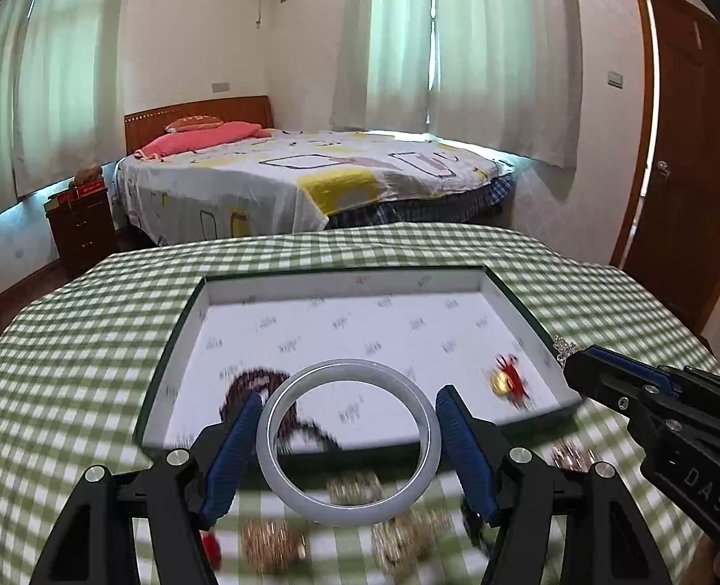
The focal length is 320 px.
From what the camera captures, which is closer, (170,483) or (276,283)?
(170,483)

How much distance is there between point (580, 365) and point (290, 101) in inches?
115.06

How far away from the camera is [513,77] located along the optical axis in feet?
4.029

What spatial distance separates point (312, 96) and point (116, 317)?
2520 millimetres

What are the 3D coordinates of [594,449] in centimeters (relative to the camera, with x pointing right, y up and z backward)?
(19.6, -12.4, -17.9)

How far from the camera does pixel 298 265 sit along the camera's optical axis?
0.415 metres

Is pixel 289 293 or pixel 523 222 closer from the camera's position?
pixel 289 293

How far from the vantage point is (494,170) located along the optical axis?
138.2cm

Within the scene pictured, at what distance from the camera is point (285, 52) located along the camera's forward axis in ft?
7.030

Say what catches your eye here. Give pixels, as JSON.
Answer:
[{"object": "curtains", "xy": [448, 49]}, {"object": "pale bangle", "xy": [346, 440]}]

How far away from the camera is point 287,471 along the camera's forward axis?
0.171m

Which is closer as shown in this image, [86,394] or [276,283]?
[86,394]

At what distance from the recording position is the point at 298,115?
2.366 m

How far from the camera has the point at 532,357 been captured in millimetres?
268

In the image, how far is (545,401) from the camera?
0.226 meters

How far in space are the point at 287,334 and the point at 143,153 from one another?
2.134 meters

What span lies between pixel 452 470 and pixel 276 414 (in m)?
0.136

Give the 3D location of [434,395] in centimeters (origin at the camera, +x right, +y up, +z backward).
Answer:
(6.0, -8.1, -23.5)
